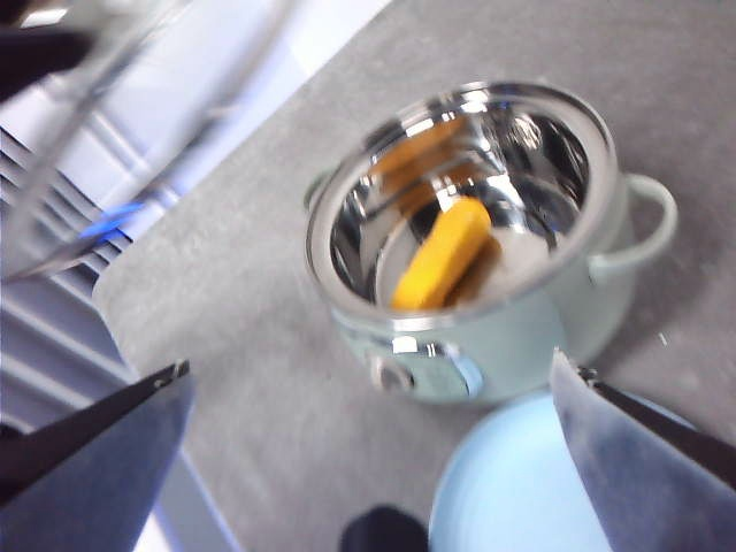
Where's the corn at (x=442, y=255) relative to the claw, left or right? right
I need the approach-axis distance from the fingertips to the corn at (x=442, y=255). 27.9 centimetres
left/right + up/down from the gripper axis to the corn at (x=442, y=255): right by 5.3 centimetres, then down by 6.5 centimetres
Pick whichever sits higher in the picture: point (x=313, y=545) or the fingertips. the fingertips
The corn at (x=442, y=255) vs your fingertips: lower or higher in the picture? higher
